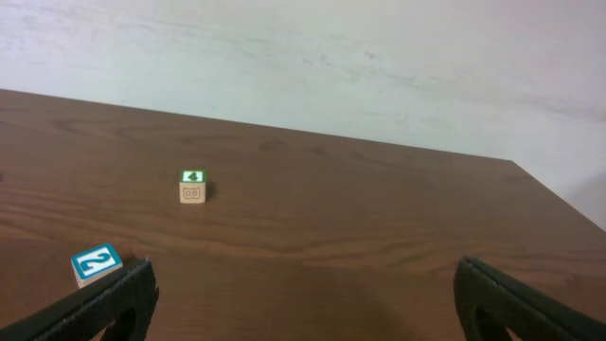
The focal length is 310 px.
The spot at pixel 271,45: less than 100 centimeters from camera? Yes
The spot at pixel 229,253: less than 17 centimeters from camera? No
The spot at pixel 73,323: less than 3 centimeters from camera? No
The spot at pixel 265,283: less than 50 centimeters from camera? Yes
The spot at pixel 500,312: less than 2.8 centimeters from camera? No
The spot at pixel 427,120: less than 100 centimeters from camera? Yes
